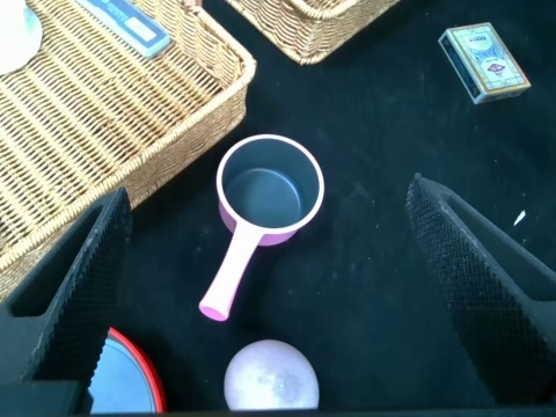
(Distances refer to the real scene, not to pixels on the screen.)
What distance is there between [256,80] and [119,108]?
14.4cm

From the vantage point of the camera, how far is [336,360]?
307mm

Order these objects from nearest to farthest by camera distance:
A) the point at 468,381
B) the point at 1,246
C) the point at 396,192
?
the point at 1,246 → the point at 468,381 → the point at 396,192

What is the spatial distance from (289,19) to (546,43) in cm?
34.3

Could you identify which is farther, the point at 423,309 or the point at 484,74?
the point at 484,74

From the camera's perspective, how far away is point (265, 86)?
1.295 feet

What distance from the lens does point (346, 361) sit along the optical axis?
1.010ft

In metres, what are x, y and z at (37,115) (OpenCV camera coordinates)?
(-0.226, -0.088, 0.328)

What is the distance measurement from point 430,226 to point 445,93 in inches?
15.13

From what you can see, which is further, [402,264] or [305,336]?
[402,264]

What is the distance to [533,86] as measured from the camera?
1.545ft

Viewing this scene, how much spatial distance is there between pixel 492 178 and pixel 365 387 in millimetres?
252

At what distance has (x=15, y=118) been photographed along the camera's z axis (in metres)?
0.322

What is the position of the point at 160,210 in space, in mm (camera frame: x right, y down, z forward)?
(-106, 2, 328)

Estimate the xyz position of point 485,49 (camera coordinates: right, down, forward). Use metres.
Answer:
(0.239, -0.185, 0.457)

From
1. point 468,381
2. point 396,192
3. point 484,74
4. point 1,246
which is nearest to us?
point 1,246

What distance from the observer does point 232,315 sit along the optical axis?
307mm

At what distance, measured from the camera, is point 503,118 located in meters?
0.443

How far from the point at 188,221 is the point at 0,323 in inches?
10.45

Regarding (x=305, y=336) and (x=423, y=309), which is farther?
(x=423, y=309)

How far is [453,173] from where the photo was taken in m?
0.403

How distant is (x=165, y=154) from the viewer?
29.6 cm

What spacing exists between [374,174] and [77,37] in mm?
335
